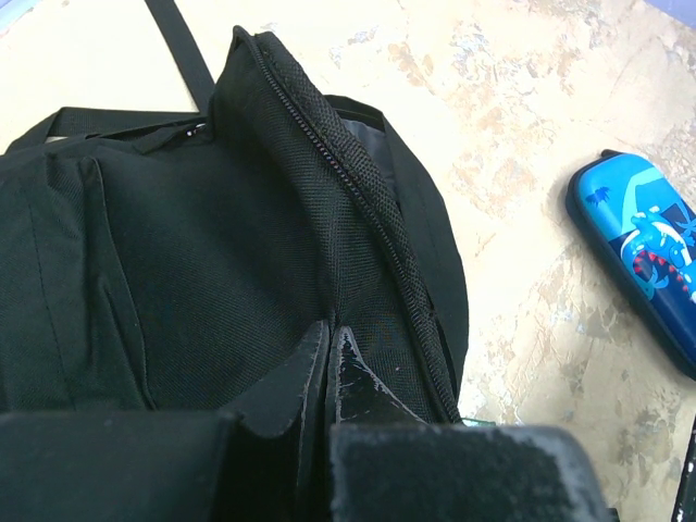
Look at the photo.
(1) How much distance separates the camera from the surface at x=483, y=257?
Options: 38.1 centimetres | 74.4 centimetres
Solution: 38.1 centimetres
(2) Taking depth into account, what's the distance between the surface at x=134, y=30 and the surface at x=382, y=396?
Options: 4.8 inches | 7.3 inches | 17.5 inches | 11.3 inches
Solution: 17.5 inches
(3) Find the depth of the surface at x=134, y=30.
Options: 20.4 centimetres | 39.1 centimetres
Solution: 39.1 centimetres
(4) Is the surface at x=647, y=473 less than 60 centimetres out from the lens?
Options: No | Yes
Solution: Yes
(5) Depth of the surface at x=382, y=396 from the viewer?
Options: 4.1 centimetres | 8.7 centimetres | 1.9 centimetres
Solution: 8.7 centimetres
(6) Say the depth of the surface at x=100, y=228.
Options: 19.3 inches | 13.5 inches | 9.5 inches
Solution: 9.5 inches
